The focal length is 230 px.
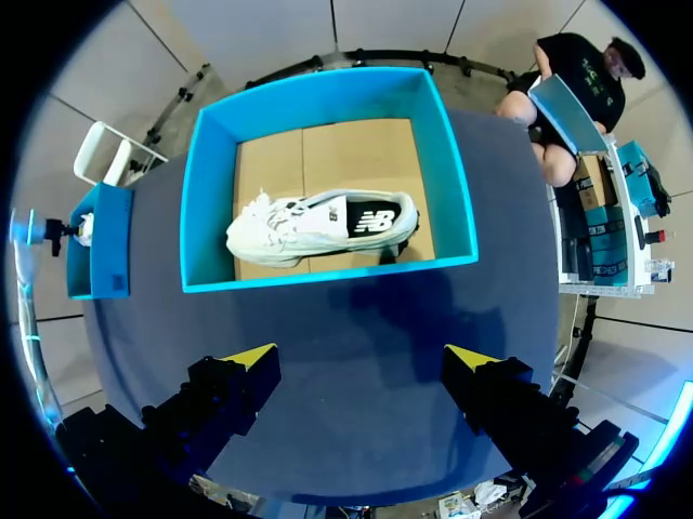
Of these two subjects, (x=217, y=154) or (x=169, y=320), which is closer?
(x=217, y=154)

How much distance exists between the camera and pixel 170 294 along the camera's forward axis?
1.230 ft

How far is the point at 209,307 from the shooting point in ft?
1.226

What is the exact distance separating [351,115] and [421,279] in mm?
326

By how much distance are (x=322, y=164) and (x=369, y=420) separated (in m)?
0.485

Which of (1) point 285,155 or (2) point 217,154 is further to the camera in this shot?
(1) point 285,155

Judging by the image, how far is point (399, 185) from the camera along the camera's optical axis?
0.374m

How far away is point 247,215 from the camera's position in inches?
11.94

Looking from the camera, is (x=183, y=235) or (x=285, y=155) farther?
(x=285, y=155)

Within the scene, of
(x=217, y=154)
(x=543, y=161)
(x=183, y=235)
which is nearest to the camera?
(x=183, y=235)

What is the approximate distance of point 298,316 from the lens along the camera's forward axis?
373mm

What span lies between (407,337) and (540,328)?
313 mm

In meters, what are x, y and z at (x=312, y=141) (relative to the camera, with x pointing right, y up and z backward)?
(-0.092, 0.235, -0.375)

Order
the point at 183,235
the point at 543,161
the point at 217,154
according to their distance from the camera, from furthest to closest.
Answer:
the point at 543,161 → the point at 217,154 → the point at 183,235

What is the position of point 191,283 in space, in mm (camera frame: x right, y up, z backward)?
(-230, -24, -245)

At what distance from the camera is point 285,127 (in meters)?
0.360

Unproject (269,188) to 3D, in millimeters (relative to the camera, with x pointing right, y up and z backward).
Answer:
(-167, 141, -373)

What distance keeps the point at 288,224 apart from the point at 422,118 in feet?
0.890

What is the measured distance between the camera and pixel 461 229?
0.836ft

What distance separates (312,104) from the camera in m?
0.309

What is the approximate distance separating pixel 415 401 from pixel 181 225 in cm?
48.6

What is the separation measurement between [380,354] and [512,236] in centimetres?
33.9

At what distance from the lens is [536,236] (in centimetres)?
37.6
